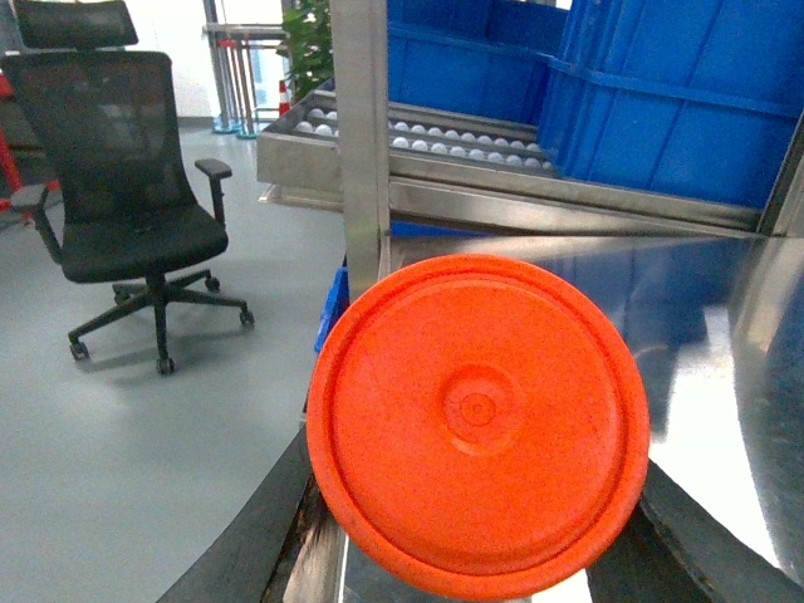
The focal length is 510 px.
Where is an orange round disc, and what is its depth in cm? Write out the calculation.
Pixel: (479, 430)
Edges: (308, 427), (648, 427)
Span in pixels = 648 − 308 = 340 px
True span ≈ 4.5 cm
Depth = focal length × true span / span in pixels = 510 × 4.5 / 340 = 6.8 cm
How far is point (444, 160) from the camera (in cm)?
75.6
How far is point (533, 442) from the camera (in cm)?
6.8
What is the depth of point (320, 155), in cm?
72.8
